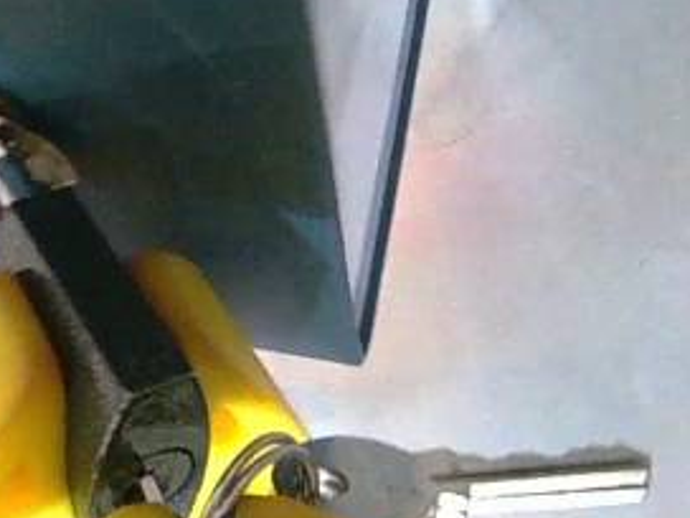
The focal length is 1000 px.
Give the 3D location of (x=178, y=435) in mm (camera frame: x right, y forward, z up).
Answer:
(-16, 94, -16)

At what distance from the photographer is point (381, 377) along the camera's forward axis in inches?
13.55

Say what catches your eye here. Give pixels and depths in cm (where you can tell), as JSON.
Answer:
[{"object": "key ring", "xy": [260, 468]}, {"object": "padlock", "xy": [105, 344], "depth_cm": 8.9}]

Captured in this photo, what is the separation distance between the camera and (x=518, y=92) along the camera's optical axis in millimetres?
211

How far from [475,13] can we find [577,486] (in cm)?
12.4

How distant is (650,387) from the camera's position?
0.176m

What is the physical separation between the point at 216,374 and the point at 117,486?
0.58 inches

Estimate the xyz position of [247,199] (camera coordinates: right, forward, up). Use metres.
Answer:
(-0.013, 0.127, 0.008)

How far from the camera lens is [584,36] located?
18.3cm

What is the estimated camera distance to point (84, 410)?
90 millimetres

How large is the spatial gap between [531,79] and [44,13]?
0.419 feet

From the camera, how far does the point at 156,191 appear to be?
0.127 meters

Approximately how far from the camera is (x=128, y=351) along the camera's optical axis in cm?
8.9

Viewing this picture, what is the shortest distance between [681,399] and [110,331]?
0.357ft

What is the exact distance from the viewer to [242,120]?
0.112 m
